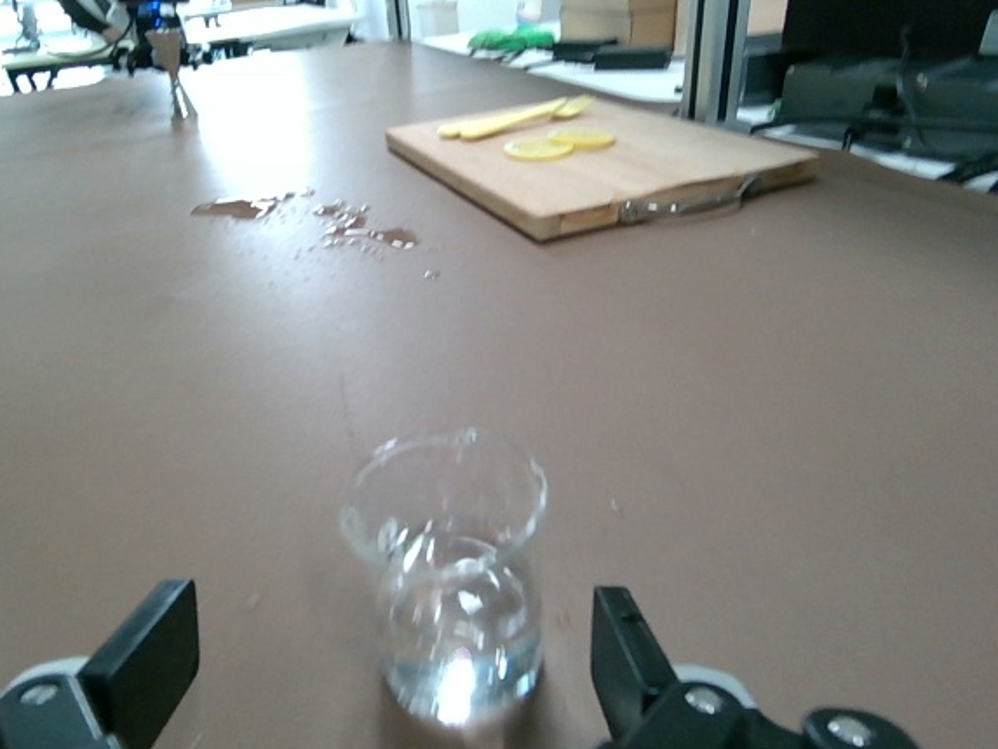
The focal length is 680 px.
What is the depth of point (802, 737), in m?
0.10
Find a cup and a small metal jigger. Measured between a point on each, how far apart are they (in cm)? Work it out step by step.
Cup: pixel (443, 511), depth ≈ 23.9 cm
Small metal jigger: pixel (164, 40), depth ≈ 94.4 cm
Offset in the image plane ≈ 63.5 cm
Depth offset = 94.4 - 23.9 = 70.5 cm
Distance = √(offset in the image plane² + depth offset²) = √(63.5² + 70.5²) = 94.9 cm
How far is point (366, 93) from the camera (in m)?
1.01
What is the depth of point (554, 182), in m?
0.49
